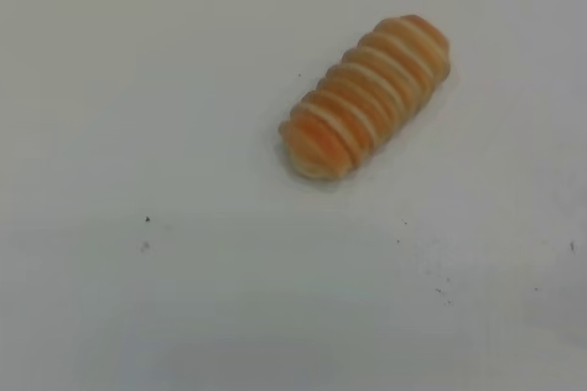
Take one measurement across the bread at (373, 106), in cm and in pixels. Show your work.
True size ≈ 6.0 cm
Edges: (334, 67), (396, 129)
Size in the image = √((396 - 334)² + (129 - 67)²) = 88 px
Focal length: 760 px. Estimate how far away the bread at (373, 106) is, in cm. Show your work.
Depth = focal length × true size / size in the image = 760 × 6.0 / 88 = 51.8 cm
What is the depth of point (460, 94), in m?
0.548
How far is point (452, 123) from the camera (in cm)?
53.7
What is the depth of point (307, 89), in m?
0.556
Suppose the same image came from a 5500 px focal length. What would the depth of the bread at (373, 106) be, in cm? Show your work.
Depth = focal length × true size / size in the image = 5500 × 6.0 / 88 = 375.0 cm
